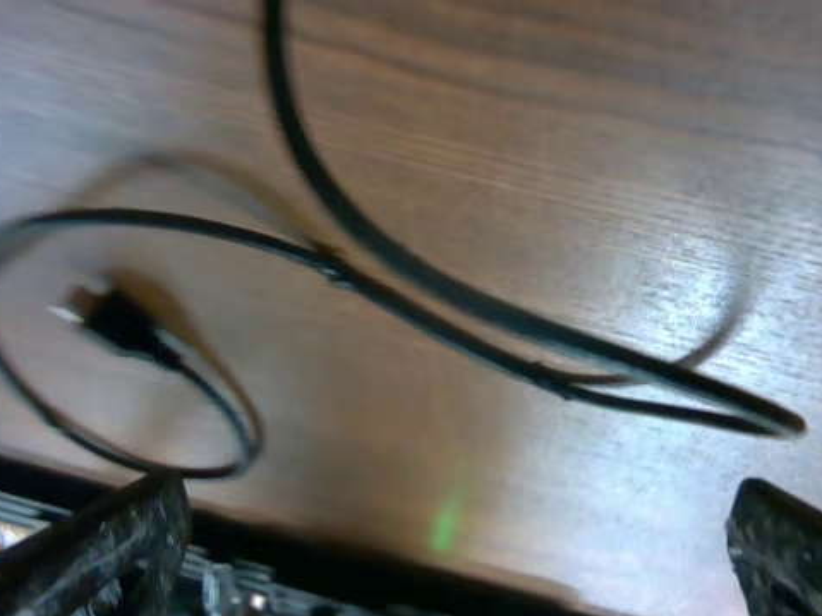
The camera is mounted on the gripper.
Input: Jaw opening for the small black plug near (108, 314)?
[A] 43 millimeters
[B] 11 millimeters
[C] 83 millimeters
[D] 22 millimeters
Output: D
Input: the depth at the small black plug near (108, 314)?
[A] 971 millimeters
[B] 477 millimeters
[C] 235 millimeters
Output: C
